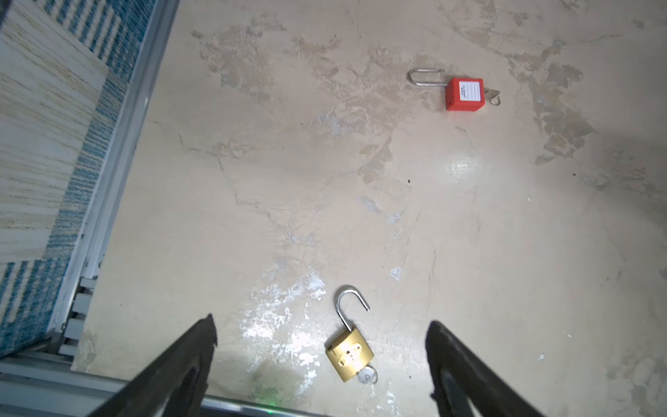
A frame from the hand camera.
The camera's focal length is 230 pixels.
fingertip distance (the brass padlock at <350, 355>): 236 mm
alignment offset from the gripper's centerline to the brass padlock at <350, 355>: 40 mm right / 202 mm down
